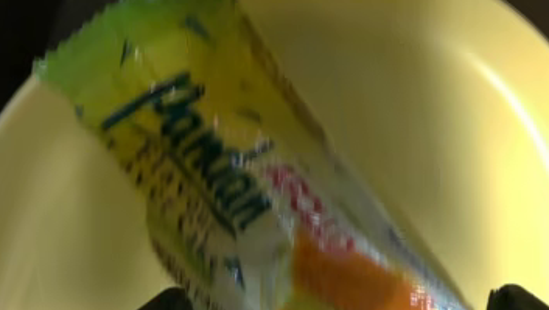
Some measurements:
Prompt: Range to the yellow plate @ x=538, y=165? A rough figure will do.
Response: Roughly 15 centimetres

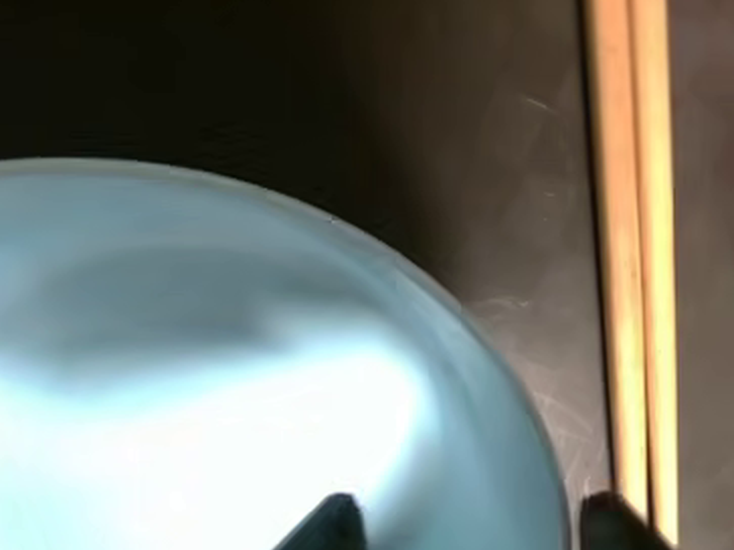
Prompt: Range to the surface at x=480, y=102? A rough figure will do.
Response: Roughly 12 centimetres

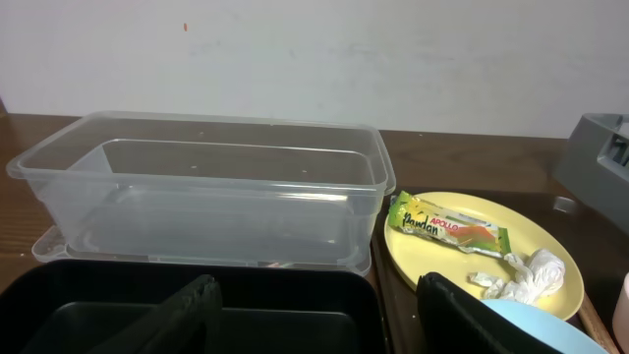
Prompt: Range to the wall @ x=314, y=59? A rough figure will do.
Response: Roughly 55 centimetres

